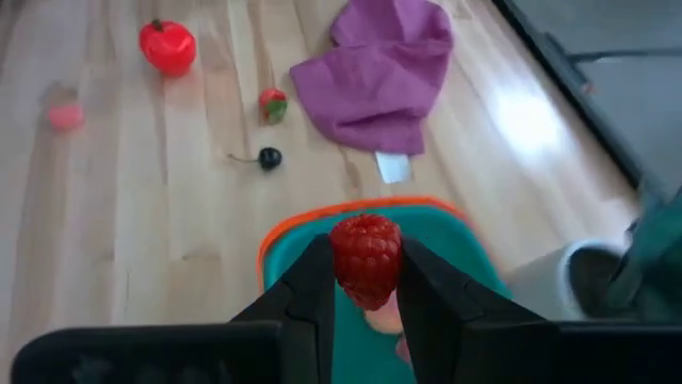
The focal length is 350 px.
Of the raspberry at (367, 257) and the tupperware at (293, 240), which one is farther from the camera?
tupperware
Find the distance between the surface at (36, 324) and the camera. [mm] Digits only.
274
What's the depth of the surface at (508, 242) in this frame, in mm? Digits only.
374
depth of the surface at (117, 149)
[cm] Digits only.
36.1
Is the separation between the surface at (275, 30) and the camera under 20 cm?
Nope
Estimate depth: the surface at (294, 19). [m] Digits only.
0.504
